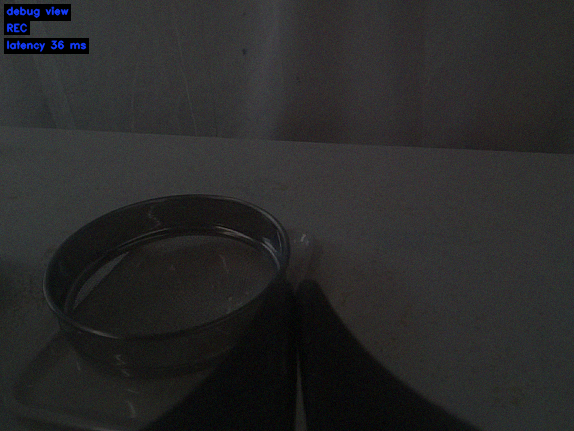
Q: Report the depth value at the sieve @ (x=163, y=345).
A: Estimated at 0.306 metres.
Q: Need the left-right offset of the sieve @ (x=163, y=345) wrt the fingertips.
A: 0.085 metres to the left to line up with the sieve @ (x=163, y=345).
